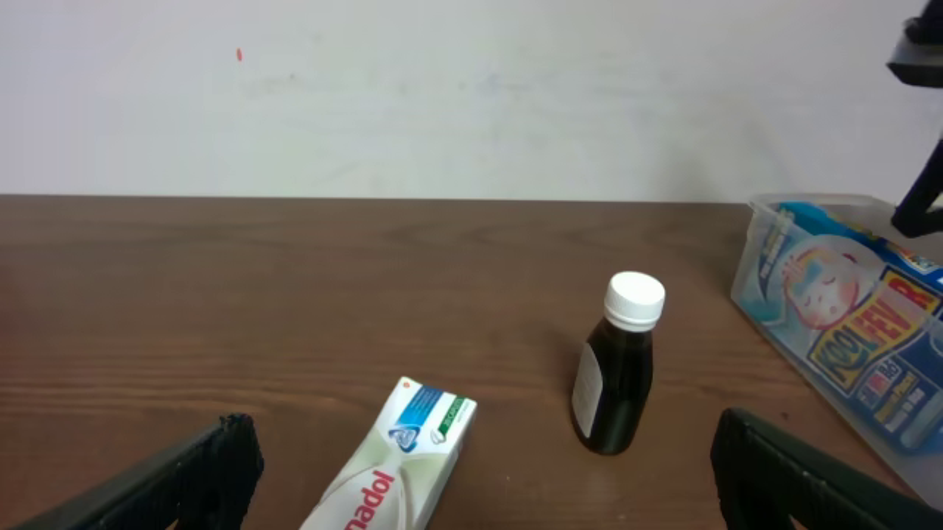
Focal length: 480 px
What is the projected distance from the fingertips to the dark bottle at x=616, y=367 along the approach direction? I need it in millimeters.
Roughly 143 millimeters

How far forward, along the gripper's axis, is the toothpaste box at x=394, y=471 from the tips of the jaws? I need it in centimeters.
Roughly 10.2 centimeters

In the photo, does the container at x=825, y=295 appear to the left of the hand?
No

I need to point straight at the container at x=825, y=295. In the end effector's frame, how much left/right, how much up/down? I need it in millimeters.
246 millimeters right and 93 millimeters down

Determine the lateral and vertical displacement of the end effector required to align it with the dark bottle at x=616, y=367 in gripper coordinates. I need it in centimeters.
7.9 centimeters right and 9.5 centimeters down

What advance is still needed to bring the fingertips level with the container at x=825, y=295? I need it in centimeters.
Roughly 22.0 centimeters

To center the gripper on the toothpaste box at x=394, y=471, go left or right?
Left

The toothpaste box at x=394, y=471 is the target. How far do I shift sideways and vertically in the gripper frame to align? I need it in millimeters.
41 millimeters left and 130 millimeters down

